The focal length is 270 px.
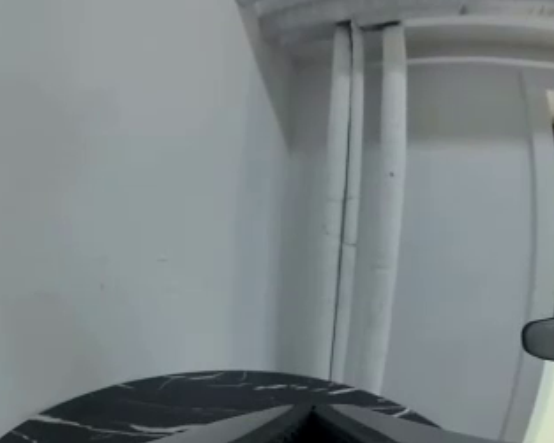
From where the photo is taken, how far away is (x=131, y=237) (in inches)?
22.66

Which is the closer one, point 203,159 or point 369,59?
point 203,159

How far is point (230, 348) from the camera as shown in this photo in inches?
32.67

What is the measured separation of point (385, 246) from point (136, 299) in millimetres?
703

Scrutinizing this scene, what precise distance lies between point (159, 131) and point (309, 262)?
71.2 cm

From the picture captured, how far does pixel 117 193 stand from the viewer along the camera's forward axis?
0.552 meters

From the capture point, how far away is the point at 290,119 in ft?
4.028

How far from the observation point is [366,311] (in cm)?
77.3

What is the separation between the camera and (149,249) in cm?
61.3

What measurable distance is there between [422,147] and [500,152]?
301mm

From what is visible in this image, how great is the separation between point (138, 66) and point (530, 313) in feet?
4.627

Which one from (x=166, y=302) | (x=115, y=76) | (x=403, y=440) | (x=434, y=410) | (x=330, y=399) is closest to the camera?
(x=403, y=440)

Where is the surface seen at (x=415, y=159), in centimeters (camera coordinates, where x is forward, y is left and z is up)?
(96.1, -52.4, 25.4)

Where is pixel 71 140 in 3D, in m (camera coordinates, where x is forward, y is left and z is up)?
(0.464, 0.398, 0.172)

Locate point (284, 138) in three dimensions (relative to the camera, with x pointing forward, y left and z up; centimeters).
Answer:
(119.4, -3.2, 37.0)

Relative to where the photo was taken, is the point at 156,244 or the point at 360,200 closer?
the point at 156,244

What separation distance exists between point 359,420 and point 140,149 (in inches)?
26.66

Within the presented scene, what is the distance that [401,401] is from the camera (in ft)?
2.682

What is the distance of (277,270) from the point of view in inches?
43.96

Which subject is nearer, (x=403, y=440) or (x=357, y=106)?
(x=403, y=440)

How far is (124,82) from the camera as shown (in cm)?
56.0

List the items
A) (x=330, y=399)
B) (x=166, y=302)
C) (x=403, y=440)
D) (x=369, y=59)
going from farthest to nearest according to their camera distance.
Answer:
(x=369, y=59)
(x=166, y=302)
(x=330, y=399)
(x=403, y=440)

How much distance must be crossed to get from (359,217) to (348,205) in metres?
0.054
